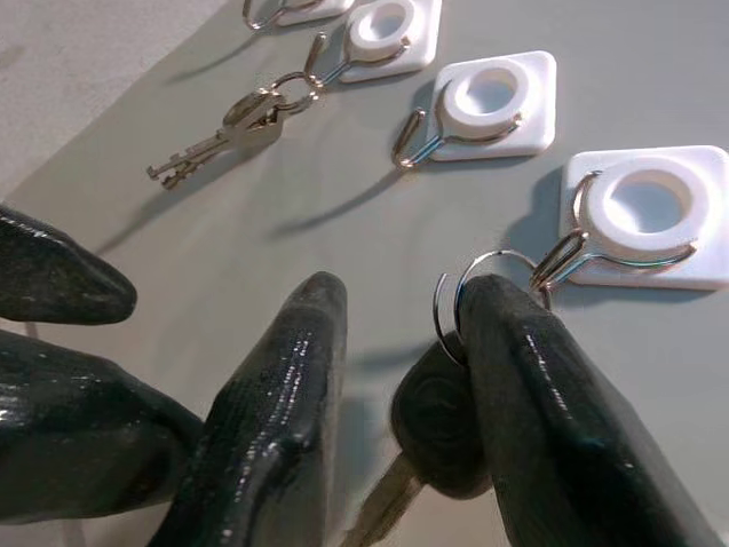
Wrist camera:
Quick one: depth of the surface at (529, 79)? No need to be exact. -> 15 centimeters
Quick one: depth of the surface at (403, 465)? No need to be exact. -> 11 centimeters
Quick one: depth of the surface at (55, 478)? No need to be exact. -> 7 centimeters
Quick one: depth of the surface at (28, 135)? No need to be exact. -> 29 centimeters
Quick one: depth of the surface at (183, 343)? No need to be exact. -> 17 centimeters
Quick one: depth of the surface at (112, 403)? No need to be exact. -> 8 centimeters
